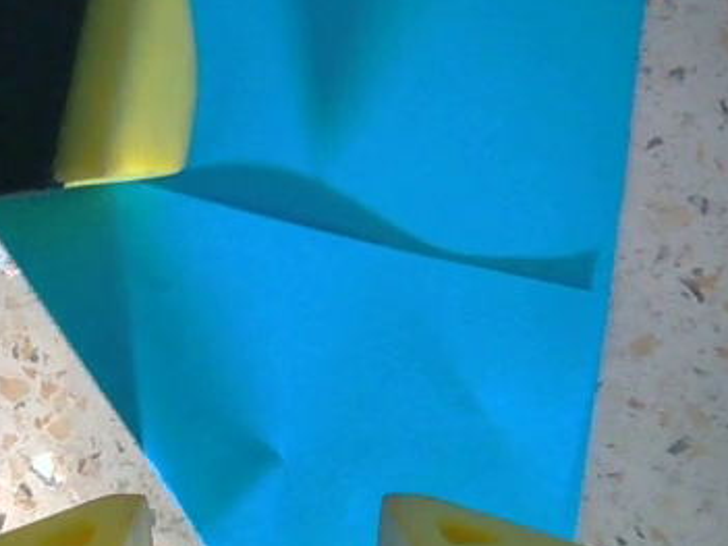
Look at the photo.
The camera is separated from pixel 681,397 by 12.1 cm.
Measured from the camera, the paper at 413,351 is 12.3 cm away.
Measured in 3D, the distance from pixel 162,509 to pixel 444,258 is 5.8 cm.
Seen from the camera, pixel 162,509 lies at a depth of 12.4 cm.
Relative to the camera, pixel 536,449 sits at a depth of 12.2 cm.
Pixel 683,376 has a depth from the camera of 12.1 cm.
